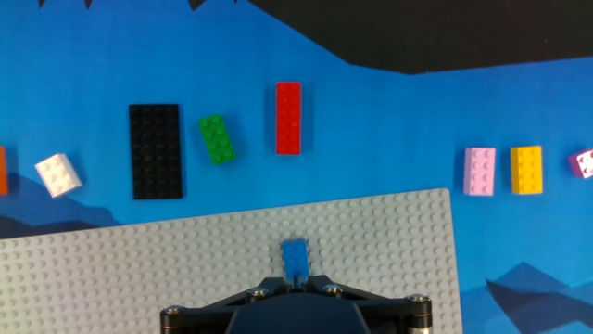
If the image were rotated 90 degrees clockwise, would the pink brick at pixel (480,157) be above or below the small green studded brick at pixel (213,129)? below
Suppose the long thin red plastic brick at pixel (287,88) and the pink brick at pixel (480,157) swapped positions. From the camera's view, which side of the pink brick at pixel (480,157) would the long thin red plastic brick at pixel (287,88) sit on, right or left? right
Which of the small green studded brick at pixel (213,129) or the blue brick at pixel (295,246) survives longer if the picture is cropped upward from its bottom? the small green studded brick
